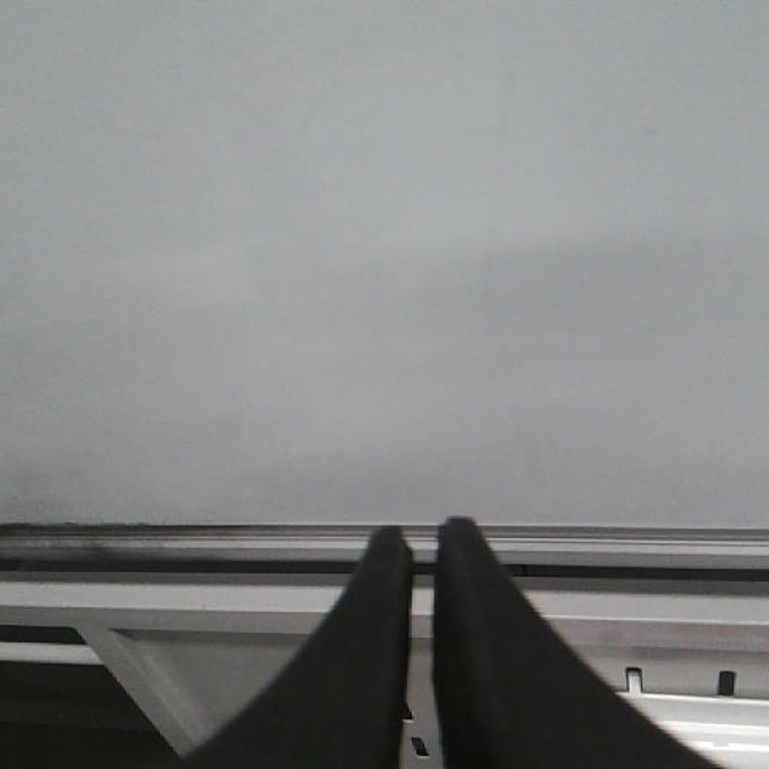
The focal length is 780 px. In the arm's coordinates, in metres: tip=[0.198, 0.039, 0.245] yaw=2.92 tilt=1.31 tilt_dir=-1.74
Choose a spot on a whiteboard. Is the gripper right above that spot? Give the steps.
Whiteboard: at (263, 263)
Where the gripper would land: (432, 580)
Gap right in the picture ≈ -0.050 m
Gap up in the picture ≈ 0.134 m
Picture right, in the arm's axes = (cos(yaw), sin(yaw)) = (cos(2.92), sin(2.92)) = (-0.976, 0.220)
Picture up, in the arm's axes = (-sin(yaw), cos(yaw)) = (-0.220, -0.976)
Move = gap right × picture right + gap up × picture up = -0.050 × (-0.976, 0.220) + 0.134 × (-0.220, -0.976) = (0.019, -0.142) m
New position = tip + move = (0.198, 0.039) + (0.019, -0.142) = (0.217, -0.103) m
Length of the move = √(0.019² + (-0.142)²) = 0.143 m
Lined up (within 0.02 m)? 0.143 ≥ 0.02, so no
